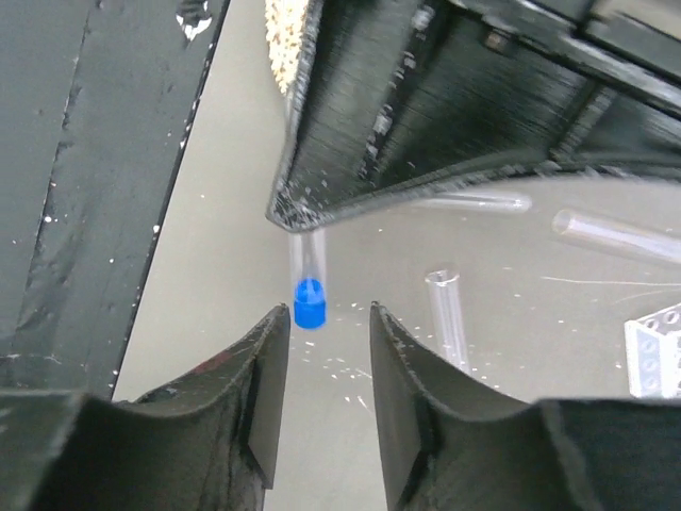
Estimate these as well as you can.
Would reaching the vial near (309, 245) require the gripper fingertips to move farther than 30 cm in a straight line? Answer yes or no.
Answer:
no
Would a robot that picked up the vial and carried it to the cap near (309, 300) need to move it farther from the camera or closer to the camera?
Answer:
closer
